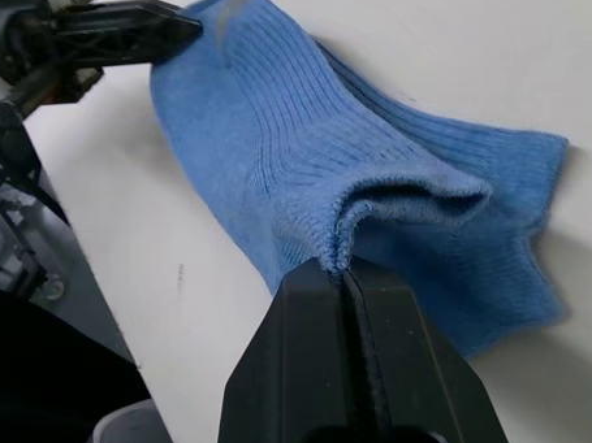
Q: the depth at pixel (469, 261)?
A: 144 millimetres
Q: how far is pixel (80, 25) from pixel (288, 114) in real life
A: 136 millimetres
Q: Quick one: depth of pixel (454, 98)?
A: 189 millimetres
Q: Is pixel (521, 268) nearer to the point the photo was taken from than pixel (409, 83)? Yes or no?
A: yes
